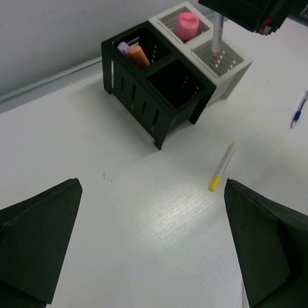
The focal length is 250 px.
To be in line with the black holder at 146,102, the fingertips should slide 0.017 meters left.
To be in line with the lilac marker at 123,46, the fingertips should slide 0.057 meters left.
To be in line with the yellow-tipped pen at 222,166, the fingertips should slide 0.135 meters right.
The fingertips would draw even with the lilac marker at 123,46 after a forward move of 0.346 meters.
